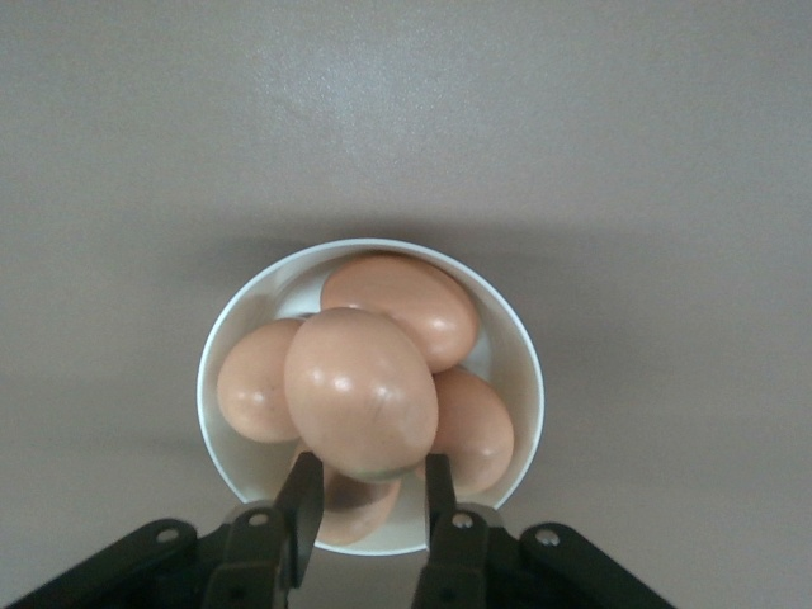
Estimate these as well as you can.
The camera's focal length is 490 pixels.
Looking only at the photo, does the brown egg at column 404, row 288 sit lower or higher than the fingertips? In the photo, the brown egg at column 404, row 288 appears higher than the fingertips.
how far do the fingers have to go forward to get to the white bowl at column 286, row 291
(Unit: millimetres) That'd be 25 millimetres.
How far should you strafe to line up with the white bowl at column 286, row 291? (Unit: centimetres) About 3.4 centimetres to the left.
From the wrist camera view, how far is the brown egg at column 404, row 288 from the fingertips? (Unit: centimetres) It's 6.6 centimetres.
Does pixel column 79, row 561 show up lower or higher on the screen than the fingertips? Pixel column 79, row 561 is lower in the picture.
